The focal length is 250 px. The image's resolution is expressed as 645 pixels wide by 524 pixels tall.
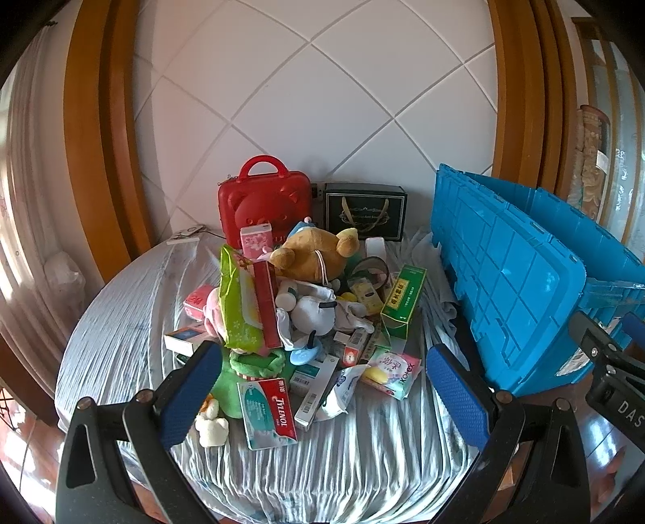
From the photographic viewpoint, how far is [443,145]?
0.539 metres

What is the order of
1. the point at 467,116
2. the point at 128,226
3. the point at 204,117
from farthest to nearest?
the point at 128,226, the point at 204,117, the point at 467,116

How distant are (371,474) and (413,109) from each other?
0.722m

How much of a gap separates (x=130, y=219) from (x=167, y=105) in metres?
0.402

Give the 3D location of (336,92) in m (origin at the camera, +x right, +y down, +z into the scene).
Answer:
(0.038, -0.440, 0.494)

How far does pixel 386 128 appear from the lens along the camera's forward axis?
0.536 meters

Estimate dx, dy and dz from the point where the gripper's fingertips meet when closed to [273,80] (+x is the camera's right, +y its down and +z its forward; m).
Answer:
(-0.120, -0.519, 0.352)

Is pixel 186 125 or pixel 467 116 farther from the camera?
pixel 186 125

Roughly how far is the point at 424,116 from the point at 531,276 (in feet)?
1.651

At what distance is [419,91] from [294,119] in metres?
0.330

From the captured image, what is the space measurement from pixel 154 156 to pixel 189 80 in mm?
269

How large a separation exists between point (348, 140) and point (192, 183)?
18.79 inches

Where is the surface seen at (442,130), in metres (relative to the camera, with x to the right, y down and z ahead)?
(0.317, -0.368, 0.515)

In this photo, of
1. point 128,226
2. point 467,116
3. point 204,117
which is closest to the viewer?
point 467,116

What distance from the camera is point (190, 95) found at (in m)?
0.499

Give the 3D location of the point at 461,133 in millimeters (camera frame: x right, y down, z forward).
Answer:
(374, -370, 509)

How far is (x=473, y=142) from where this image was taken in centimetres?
51.6

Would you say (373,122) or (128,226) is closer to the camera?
(373,122)

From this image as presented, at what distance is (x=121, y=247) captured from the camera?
67.3 centimetres

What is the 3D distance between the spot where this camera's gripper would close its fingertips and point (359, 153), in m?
0.575

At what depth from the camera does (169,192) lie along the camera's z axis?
0.673 meters

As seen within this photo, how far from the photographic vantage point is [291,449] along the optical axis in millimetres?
243

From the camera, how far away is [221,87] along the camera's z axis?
0.488m

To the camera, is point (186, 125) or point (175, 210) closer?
point (186, 125)

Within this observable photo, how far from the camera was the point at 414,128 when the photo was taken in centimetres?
52.6

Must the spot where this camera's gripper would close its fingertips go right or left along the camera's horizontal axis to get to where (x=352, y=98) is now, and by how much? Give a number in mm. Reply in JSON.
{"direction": "right", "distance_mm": 78}
